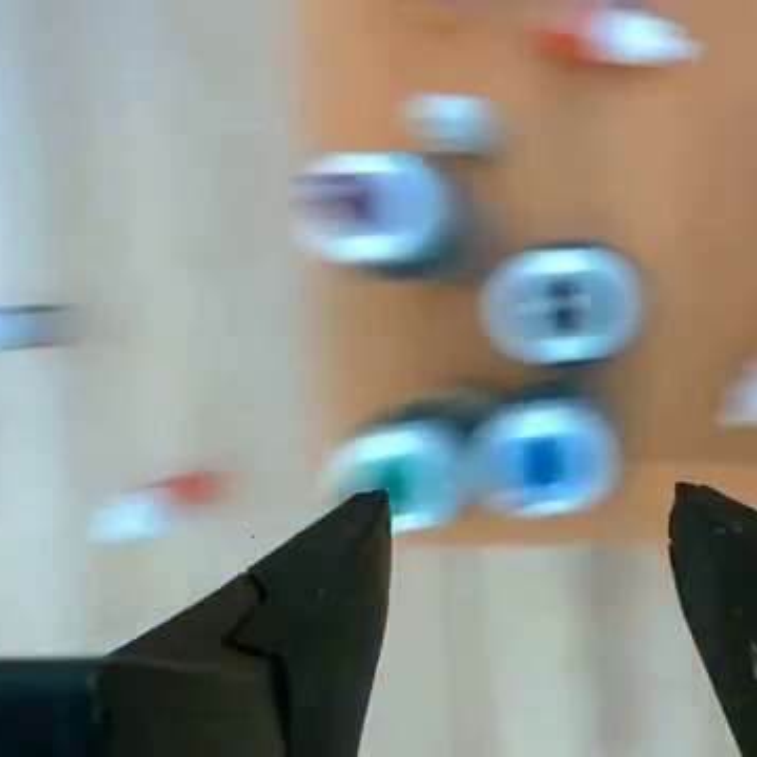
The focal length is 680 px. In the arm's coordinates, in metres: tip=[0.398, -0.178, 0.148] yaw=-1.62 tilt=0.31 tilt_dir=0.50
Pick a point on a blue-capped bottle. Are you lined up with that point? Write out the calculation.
Blue-capped bottle: at (545, 455)
Where the gripper would land: (544, 437)
Gap right in the image ~ 0.001 m
Gap up in the image ~ -0.004 m
Image right, in the arm's axes = (cos(yaw), sin(yaw)) = (cos(-1.62), sin(-1.62)) = (-0.049, -0.999)
Image up, in the arm's axes = (-sin(yaw), cos(yaw)) = (0.999, -0.049)
Move = gap right * image right + gap up * image up = 0.001 * (-0.049, -0.999) + (-0.004) * (0.999, -0.049) = (-0.004, -0.001) m
New position = tip + move = (0.398, -0.178) + (-0.004, -0.001) = (0.394, -0.179) m
Length of the move = sqrt((-0.004)**2 + (-0.001)**2) = 0.004 m
Lined up (within 0.02 m)? 0.004 < 0.02, so yes
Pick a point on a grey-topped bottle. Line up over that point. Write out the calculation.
Grey-topped bottle: at (562, 301)
Where the gripper would land: (544, 437)
Gap right in the image ~ 0.003 m
Gap up in the image ~ 0.037 m
Image right, in the arm's axes = (cos(yaw), sin(yaw)) = (cos(-1.62), sin(-1.62)) = (-0.049, -0.999)
Image up, in the arm's axes = (-sin(yaw), cos(yaw)) = (0.999, -0.049)
Move = gap right * image right + gap up * image up = 0.003 * (-0.049, -0.999) + 0.037 * (0.999, -0.049) = (0.037, -0.005) m
New position = tip + move = (0.398, -0.178) + (0.037, -0.005) = (0.435, -0.183) m
Length of the move = sqrt(0.037**2 + (-0.005)**2) = 0.037 m
Lined up before the move (within 0.02 m)? 0.037 >= 0.02, so no
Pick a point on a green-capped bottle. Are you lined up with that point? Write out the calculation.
Green-capped bottle: at (400, 467)
Where the gripper would land: (544, 437)
Gap right in the image ~ -0.036 m
Gap up in the image ~ -0.008 m
Image right, in the arm's axes = (cos(yaw), sin(yaw)) = (cos(-1.62), sin(-1.62)) = (-0.049, -0.999)
Image up, in the arm's axes = (-sin(yaw), cos(yaw)) = (0.999, -0.049)
Move = gap right * image right + gap up * image up = -0.036 * (-0.049, -0.999) + (-0.008) * (0.999, -0.049) = (-0.006, 0.036) m
New position = tip + move = (0.398, -0.178) + (-0.006, 0.036) = (0.392, -0.142) m
Length of the move = sqrt((-0.006)**2 + 0.036**2) = 0.036 m
Lined up (within 0.02 m)? 0.036 >= 0.02, so no
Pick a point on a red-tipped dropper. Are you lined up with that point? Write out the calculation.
Red-tipped dropper: at (612, 34)
Where the gripper would land: (544, 437)
Gap right in the image ~ 0.020 m
Gap up in the image ~ 0.129 m
Image right, in the arm's axes = (cos(yaw), sin(yaw)) = (cos(-1.62), sin(-1.62)) = (-0.049, -0.999)
Image up, in the arm's axes = (-sin(yaw), cos(yaw)) = (0.999, -0.049)
Move = gap right * image right + gap up * image up = 0.020 * (-0.049, -0.999) + 0.129 * (0.999, -0.049) = (0.128, -0.026) m
New position = tip + move = (0.398, -0.178) + (0.128, -0.026) = (0.526, -0.204) m
Length of the move = sqrt(0.128**2 + (-0.026)**2) = 0.131 m
Lined up (within 0.02 m)? 0.131 >= 0.02, so no
